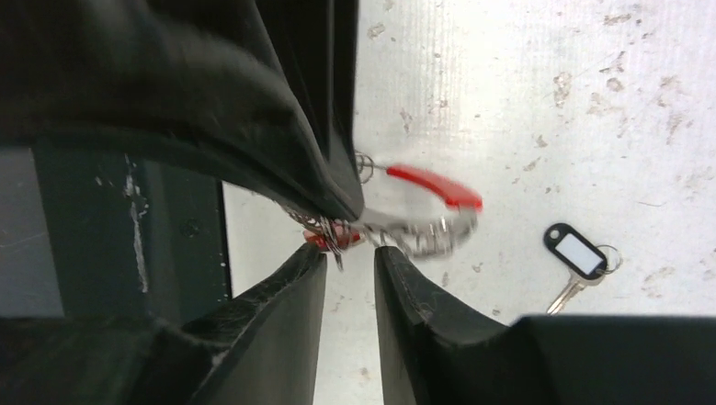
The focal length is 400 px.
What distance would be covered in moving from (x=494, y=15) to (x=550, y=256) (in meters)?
0.16

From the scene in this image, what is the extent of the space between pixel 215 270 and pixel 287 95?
249 mm

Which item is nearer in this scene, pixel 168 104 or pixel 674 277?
pixel 168 104

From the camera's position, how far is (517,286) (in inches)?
11.15

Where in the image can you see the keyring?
(429,186)

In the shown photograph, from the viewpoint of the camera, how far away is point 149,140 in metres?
0.08

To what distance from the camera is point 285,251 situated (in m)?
0.29

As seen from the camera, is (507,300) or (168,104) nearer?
(168,104)

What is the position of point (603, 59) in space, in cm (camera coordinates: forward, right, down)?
(24.7, 15.3, -8.9)

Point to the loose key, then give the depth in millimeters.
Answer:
[578, 256], 272 millimeters

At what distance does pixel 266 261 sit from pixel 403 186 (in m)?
0.11

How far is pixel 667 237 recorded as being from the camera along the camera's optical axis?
26.9 centimetres

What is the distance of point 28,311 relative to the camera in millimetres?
312

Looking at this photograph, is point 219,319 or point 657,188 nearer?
point 219,319

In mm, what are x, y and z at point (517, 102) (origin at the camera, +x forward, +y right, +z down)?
(256, 102, -64)

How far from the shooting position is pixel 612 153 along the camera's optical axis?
0.850ft

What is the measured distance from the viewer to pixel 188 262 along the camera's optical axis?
0.29m

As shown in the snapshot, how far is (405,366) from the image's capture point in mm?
66

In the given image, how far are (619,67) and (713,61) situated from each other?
0.06 meters
